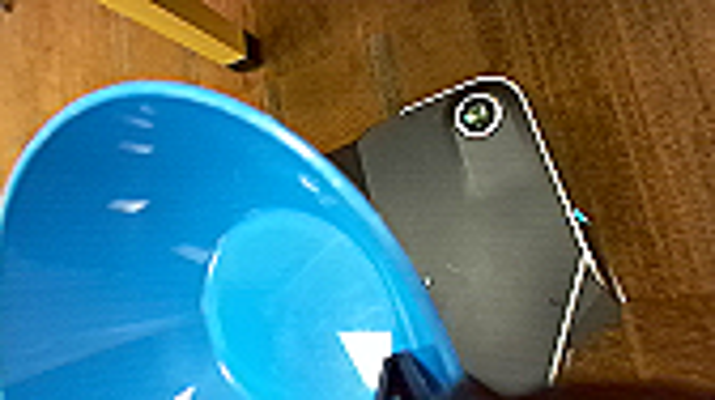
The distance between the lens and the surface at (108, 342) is 0.170 metres.
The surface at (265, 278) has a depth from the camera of 0.181 metres.
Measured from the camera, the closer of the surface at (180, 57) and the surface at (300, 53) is the surface at (300, 53).
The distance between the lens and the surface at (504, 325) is 0.452 metres.
